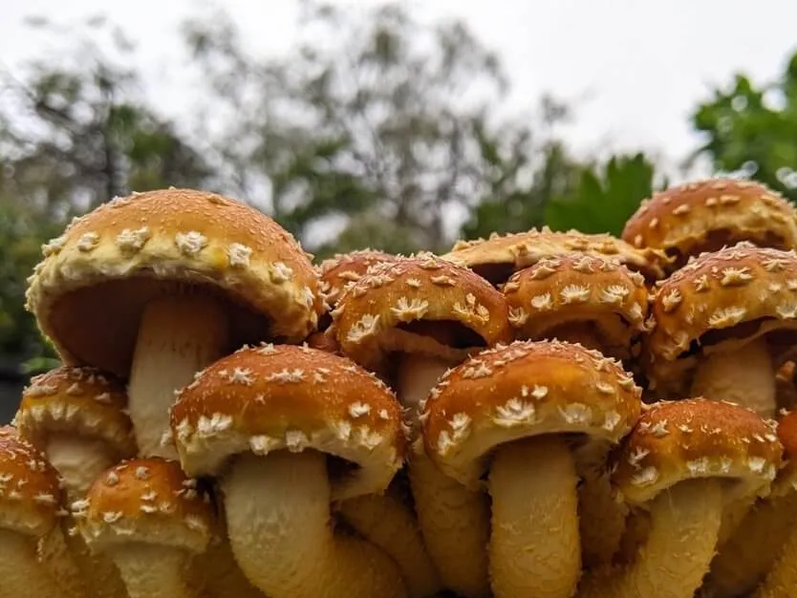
What is the true length of the mushroom cap at pixel <161, 255>, not its size in pixels? Round it.
7 centimeters
Checking: how far is the mushroom cap at pixel <161, 255> from my camera right now? Round it.
31 centimeters
How far is the cream-colored stem at pixel <533, 527> from the mushroom cap at pixel <161, 255>? Round it.
12 centimeters
